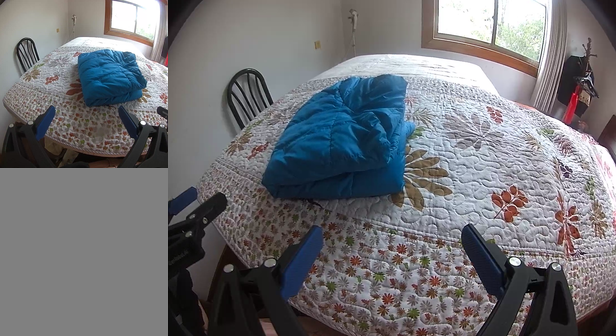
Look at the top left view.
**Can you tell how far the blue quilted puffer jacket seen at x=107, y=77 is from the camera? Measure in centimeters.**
23.3 cm or so.

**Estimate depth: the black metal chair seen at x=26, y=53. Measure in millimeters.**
Looks like 841 mm.

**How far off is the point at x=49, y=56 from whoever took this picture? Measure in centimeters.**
Roughly 63.3 cm from the viewpoint.

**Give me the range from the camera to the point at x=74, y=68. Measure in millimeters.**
Around 445 mm.

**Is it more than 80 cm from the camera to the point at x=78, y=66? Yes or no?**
no

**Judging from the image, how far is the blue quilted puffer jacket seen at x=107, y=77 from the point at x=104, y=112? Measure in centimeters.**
Looks like 11.3 cm.

